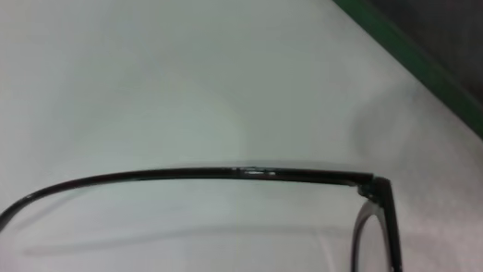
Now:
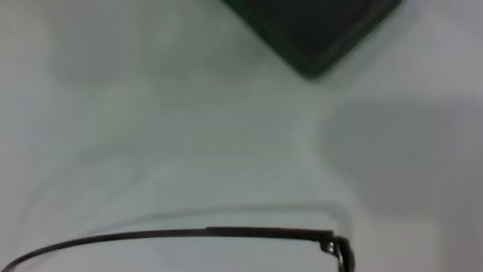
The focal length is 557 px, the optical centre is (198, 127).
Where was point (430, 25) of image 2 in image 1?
out of view
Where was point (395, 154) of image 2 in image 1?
out of view
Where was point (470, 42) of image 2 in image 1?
out of view
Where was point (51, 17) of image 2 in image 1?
[225, 106]
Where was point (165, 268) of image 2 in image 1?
out of view
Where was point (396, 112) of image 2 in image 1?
out of view
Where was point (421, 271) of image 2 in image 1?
out of view
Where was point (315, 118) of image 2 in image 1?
out of view
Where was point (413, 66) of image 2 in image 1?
out of view
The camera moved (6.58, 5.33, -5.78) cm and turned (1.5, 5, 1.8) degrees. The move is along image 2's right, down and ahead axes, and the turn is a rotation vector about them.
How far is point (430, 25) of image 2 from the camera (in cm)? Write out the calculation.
Same point in image 1: out of view, so can't triangulate
Estimated depth ≈ 27.8 cm
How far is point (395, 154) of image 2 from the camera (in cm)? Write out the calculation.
Same point in image 1: out of view, so can't triangulate
Estimated depth ≈ 26.2 cm
